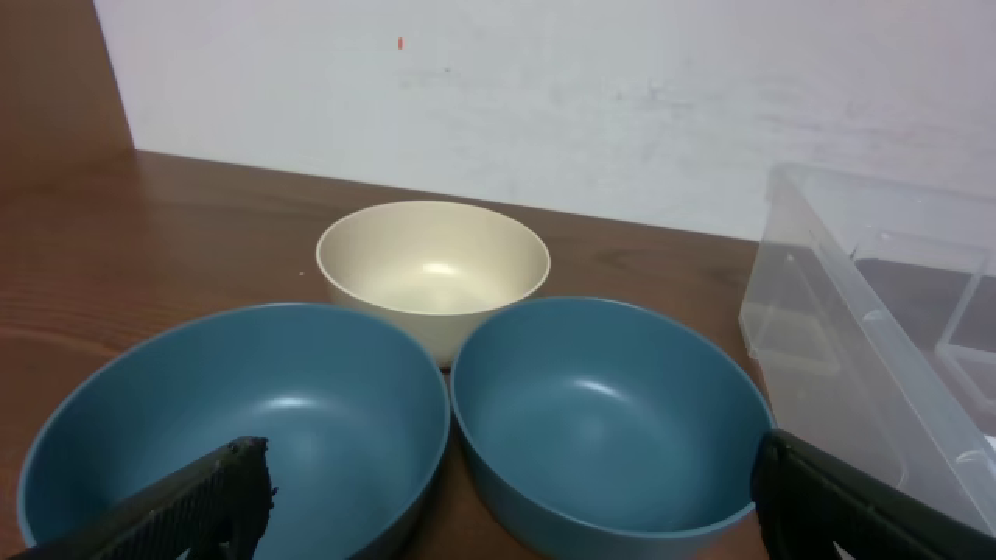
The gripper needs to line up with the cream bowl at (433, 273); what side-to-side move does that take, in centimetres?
Should be 6.1 cm left.
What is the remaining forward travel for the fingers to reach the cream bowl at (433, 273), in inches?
The cream bowl at (433, 273): 13.3 in.
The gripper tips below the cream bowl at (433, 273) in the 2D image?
Yes.
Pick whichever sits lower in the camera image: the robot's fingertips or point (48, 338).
The robot's fingertips are lower in the camera image.
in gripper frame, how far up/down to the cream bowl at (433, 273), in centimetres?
It's 12.0 cm down.
